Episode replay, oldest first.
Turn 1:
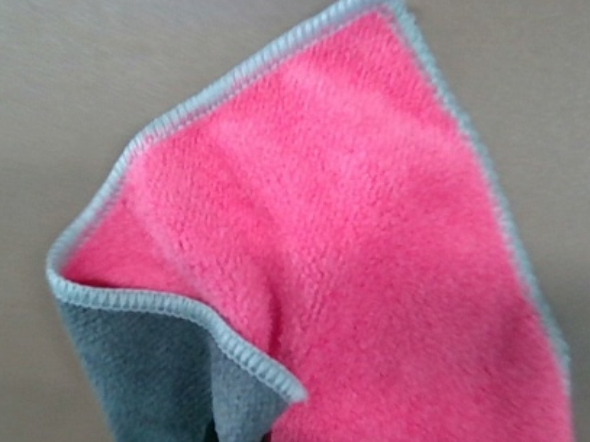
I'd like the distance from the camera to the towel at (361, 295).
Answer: 154 mm
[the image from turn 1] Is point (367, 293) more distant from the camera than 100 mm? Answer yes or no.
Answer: Yes
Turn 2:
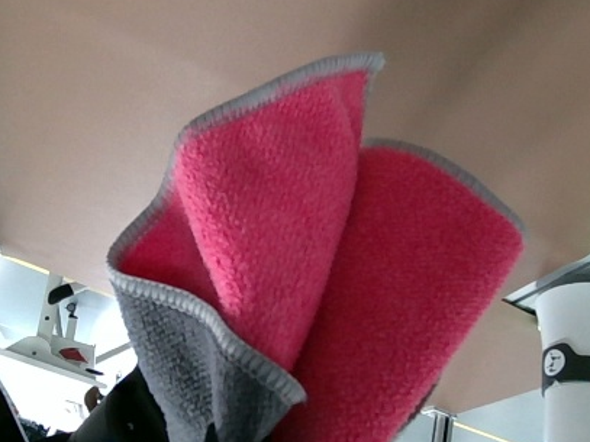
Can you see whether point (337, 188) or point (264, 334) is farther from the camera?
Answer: Point (337, 188)
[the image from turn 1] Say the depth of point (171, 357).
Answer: 151 mm
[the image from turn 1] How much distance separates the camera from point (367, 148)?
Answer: 152 mm
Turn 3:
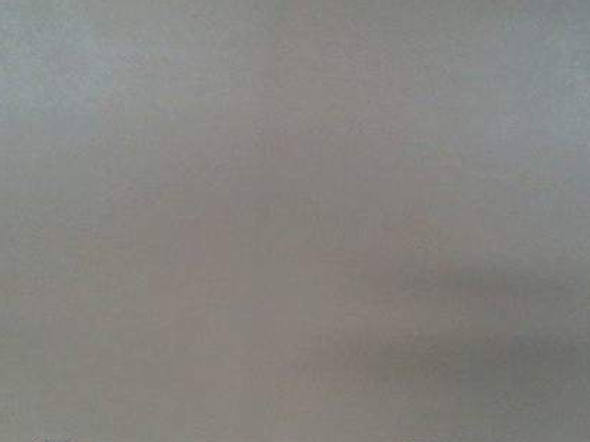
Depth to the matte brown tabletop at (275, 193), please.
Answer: 579 mm
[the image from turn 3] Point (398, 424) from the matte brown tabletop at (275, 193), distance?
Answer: 290 mm
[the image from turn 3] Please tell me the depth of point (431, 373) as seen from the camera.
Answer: 610 mm
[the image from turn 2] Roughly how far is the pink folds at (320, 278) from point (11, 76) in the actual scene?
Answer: 711 mm
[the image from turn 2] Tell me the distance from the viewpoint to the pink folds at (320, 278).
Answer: 169 mm
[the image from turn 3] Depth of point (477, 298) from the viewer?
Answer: 602 mm
